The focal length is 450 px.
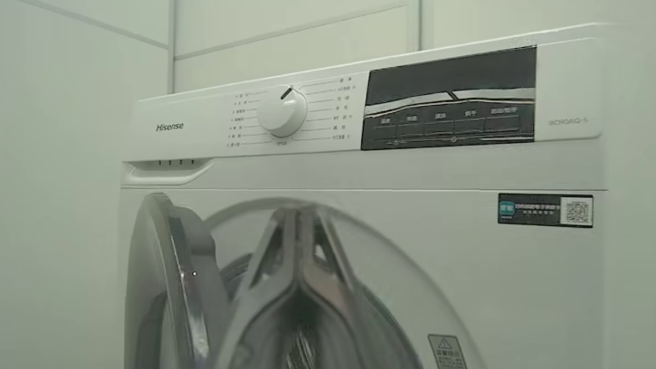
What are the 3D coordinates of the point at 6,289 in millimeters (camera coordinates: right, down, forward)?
(-850, 281, 1131)

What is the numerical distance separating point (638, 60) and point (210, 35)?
1114 millimetres

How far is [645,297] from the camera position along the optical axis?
0.824 metres

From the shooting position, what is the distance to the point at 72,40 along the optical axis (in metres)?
1.196

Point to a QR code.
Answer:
(577, 212)

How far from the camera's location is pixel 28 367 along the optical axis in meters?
1.203

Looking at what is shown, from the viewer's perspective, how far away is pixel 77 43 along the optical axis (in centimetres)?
120.7

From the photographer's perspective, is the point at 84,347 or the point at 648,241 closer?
the point at 648,241

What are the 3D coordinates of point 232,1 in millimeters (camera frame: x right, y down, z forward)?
(-296, -561, 1314)

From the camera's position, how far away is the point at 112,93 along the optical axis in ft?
4.331

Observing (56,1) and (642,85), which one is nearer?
(642,85)

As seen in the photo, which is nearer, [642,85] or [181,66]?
[642,85]

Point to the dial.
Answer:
(282, 110)

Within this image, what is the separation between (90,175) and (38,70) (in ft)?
1.087

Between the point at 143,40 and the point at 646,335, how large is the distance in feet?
4.912

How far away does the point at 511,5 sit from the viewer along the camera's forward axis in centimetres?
94.9

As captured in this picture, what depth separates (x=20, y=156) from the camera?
3.664 ft

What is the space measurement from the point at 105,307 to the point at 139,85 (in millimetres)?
717

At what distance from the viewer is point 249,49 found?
1291 millimetres
